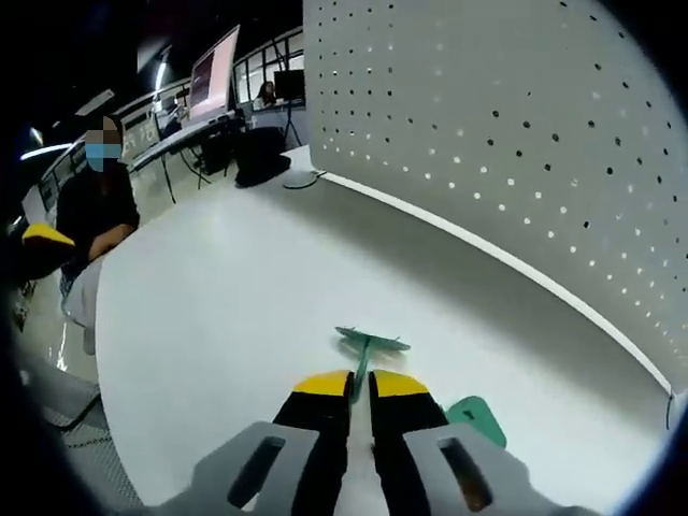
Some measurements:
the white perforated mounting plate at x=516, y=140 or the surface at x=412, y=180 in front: the white perforated mounting plate at x=516, y=140
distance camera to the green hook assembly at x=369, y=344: 0.127m
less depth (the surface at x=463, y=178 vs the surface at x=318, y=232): the surface at x=463, y=178
